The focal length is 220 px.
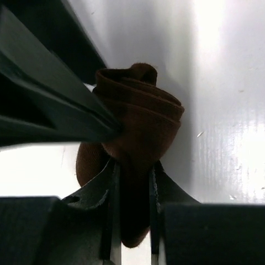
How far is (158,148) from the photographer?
122 mm

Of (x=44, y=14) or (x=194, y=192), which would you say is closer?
(x=44, y=14)

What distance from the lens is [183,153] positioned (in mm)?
154

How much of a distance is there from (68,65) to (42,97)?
5.9cm

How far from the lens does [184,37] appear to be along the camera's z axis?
0.144m

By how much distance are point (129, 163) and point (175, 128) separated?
1.34 inches

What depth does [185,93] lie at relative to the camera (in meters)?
0.149

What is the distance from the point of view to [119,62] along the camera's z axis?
16.1 centimetres

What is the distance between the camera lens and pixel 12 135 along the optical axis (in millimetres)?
92

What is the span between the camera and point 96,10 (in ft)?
0.531

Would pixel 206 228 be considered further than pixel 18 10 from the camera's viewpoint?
No

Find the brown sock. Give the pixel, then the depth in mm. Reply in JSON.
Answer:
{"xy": [140, 118], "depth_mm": 118}

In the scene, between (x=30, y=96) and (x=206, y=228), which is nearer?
(x=206, y=228)

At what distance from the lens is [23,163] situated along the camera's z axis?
0.665 ft

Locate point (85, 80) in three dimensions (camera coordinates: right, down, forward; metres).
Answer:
(-0.031, -0.034, 0.145)

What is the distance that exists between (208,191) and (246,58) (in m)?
0.094

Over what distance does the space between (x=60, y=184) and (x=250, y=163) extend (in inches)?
6.05

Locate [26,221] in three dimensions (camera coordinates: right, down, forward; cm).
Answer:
(-1.6, 1.3, 3.3)
